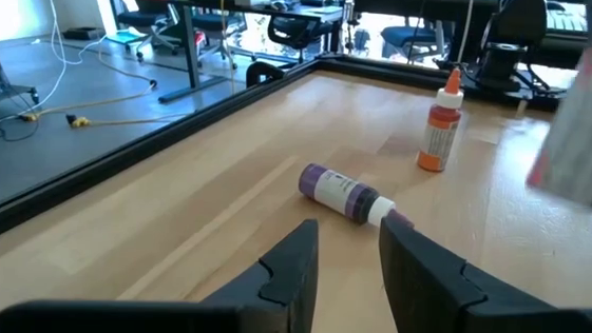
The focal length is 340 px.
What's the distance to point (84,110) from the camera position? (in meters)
2.709 meters, roughly.
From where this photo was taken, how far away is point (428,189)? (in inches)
15.0 inches, roughly.
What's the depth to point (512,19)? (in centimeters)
Close to 54.1 centimeters.
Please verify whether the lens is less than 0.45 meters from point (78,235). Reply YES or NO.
YES.
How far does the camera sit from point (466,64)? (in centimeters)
Maybe 70.4 centimeters.
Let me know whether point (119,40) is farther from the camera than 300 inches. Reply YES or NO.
NO.
